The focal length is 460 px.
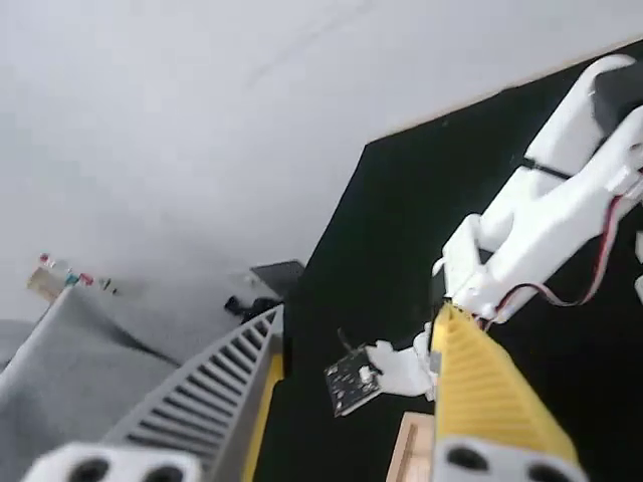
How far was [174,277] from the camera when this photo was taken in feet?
5.442

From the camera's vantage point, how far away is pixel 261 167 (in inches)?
45.94

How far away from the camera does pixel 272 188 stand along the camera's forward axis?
1.216 m

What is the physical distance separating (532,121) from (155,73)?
780mm

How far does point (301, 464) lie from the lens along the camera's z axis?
549 millimetres

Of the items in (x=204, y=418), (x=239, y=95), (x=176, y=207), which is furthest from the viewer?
(x=176, y=207)

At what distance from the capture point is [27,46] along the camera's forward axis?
1.023 m

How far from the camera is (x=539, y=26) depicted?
31.21 inches

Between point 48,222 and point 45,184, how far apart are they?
0.655 ft

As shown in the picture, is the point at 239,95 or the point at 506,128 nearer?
the point at 506,128

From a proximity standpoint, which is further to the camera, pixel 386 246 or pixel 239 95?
pixel 239 95

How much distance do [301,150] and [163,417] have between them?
1046mm

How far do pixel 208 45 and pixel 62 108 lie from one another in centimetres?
46.1

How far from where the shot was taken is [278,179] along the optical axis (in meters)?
1.186

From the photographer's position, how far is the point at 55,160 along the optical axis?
1296 mm

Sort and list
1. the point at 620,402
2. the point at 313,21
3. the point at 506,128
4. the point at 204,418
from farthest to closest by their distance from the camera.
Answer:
the point at 313,21
the point at 506,128
the point at 620,402
the point at 204,418

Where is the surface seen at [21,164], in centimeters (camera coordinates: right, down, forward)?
(-84.1, -20.6, 133.5)

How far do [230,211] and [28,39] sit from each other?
24.35 inches

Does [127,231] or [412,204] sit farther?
[127,231]

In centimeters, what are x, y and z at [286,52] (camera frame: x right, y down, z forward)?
(-4.9, -36.9, 92.7)

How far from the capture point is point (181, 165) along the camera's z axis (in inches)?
48.00

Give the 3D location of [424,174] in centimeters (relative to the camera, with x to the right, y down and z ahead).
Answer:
(19.4, -10.4, 78.1)

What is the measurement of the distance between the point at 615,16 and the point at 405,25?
338 mm
